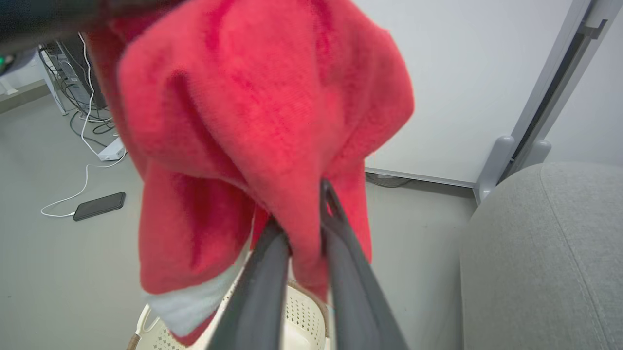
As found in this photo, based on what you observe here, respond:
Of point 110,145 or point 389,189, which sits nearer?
point 389,189

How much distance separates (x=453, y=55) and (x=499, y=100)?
0.493 ft

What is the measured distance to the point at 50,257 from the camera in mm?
663

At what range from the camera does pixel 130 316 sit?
0.525 m

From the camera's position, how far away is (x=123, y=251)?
663mm

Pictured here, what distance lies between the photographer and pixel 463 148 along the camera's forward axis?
615 mm

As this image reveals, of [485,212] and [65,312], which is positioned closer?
[485,212]

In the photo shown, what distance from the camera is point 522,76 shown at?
0.475 metres

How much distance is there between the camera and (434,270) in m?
0.562

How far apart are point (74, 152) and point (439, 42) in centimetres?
155.5

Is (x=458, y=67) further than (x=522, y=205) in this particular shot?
Yes

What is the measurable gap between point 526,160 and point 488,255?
0.393 meters

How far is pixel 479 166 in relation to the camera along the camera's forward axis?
634 millimetres

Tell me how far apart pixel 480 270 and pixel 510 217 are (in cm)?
9.5

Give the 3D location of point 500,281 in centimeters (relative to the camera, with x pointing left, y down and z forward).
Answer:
(-24.7, 13.8, 29.4)

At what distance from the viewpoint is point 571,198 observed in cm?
27.4

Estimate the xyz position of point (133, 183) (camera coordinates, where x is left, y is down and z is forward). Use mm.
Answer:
(679, 34, 901)

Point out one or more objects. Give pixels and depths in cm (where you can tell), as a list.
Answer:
- dark phone [100,205]: 80.5 cm
- red cloth [253,97]
